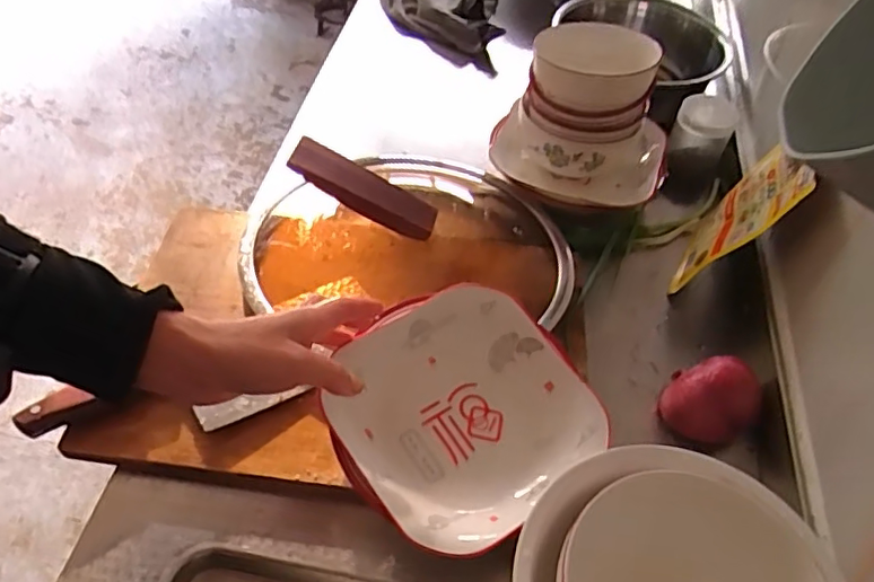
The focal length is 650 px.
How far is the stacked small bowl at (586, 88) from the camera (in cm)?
71.4
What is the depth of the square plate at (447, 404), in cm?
51.7
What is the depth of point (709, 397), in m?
0.560
